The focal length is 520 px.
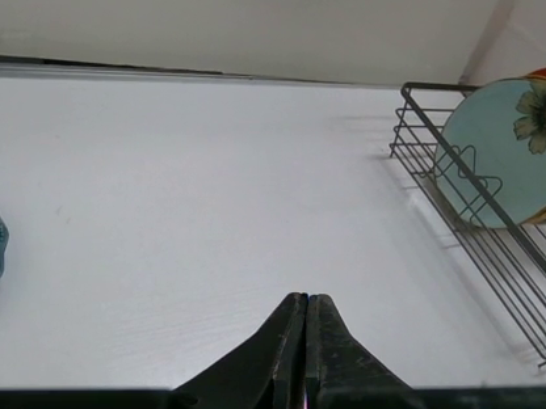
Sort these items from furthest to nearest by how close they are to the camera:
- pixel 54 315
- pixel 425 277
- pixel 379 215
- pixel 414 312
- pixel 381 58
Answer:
pixel 381 58, pixel 379 215, pixel 425 277, pixel 414 312, pixel 54 315

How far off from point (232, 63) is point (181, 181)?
0.917 feet

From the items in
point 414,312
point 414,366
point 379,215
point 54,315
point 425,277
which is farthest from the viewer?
point 379,215

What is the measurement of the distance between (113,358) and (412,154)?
21.16 inches

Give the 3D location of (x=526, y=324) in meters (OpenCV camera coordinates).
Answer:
(0.309, 0.145, 0.586)

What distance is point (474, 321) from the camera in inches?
22.28

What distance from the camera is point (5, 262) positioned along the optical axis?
46.3cm

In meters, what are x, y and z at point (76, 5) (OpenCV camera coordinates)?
(-0.232, -0.236, 0.659)

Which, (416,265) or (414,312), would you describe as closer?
(414,312)

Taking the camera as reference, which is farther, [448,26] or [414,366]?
[448,26]

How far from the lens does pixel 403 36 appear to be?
2.924 ft

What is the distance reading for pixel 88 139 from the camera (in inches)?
23.73

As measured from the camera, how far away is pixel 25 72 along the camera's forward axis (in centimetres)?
65.5

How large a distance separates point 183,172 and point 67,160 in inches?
4.72

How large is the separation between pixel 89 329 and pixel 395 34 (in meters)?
0.696

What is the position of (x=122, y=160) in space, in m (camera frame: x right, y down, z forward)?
(-0.165, -0.047, 0.594)

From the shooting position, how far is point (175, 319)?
467mm

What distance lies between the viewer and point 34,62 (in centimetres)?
67.9

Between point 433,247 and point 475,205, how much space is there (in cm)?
7.7

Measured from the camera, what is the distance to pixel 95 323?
0.444 metres

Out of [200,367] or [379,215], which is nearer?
[200,367]

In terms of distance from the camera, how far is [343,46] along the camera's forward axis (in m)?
0.856

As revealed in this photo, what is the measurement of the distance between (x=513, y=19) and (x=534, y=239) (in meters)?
0.454
